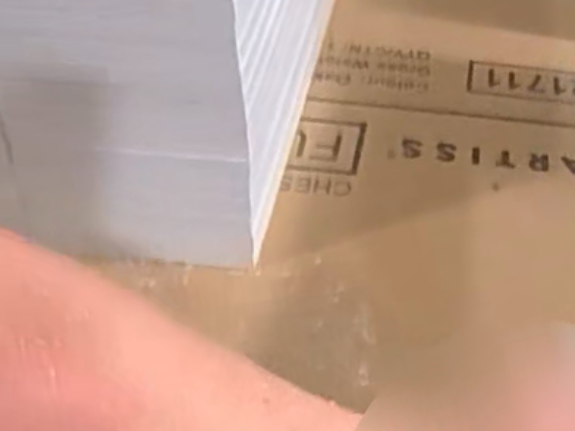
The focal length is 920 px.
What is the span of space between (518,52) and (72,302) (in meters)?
0.576

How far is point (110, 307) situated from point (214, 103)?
237 mm

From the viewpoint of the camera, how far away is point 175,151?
563 mm

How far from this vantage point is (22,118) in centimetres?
56.6

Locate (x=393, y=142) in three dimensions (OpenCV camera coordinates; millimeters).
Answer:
(82, -56, 709)

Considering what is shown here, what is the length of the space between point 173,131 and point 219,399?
0.908 feet

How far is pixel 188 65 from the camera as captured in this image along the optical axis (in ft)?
1.677

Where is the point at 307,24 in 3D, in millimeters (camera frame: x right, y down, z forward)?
(16, -144, 698)

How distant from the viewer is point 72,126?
56.5 cm

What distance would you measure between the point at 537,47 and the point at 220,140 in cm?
36.7

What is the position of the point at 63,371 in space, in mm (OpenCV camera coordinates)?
(-63, 45, 293)

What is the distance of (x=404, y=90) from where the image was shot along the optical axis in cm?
75.8

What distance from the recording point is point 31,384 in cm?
29.2

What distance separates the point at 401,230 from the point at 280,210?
0.277 ft

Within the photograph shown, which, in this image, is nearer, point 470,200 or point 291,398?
point 291,398

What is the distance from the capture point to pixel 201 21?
49.3 cm

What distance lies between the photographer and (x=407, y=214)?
0.649 meters

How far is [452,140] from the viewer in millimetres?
703

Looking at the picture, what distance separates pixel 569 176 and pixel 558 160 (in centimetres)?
1.9
